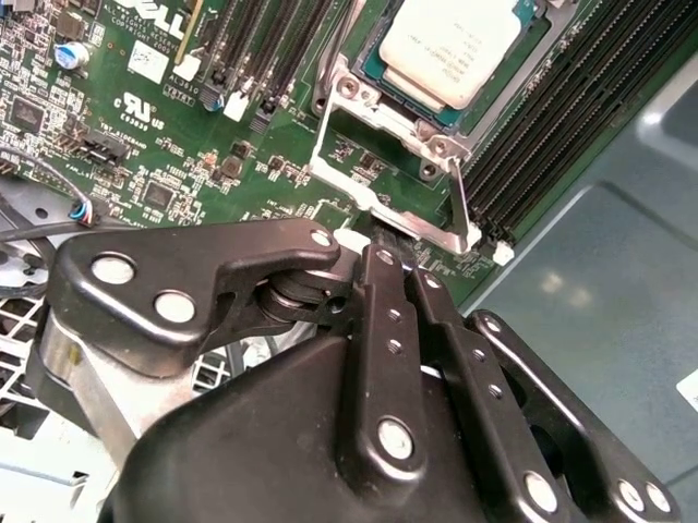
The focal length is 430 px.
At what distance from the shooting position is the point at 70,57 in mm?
158

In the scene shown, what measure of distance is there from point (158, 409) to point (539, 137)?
0.184 meters

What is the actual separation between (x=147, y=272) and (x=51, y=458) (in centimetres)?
15.3

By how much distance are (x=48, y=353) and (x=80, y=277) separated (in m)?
0.019

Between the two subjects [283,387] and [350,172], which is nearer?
[283,387]

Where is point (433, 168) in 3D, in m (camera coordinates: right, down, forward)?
(0.039, -0.041, 0.197)

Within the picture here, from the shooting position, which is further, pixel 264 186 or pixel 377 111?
pixel 264 186

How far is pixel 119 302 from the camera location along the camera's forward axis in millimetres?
64

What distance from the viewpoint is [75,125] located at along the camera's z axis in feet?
0.589

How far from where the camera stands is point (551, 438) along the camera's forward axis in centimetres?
9.9

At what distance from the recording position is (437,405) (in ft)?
0.274

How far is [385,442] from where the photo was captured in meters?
0.060

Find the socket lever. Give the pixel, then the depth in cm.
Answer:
(464,208), 18.8 cm

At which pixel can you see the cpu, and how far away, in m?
(453, 49), 0.163 m

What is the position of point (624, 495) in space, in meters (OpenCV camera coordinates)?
(0.051, 0.043, 0.079)

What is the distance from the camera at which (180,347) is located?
0.065 m

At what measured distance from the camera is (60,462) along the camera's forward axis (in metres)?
0.173

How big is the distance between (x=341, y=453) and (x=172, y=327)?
3.1 cm

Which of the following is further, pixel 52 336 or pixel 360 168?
pixel 360 168
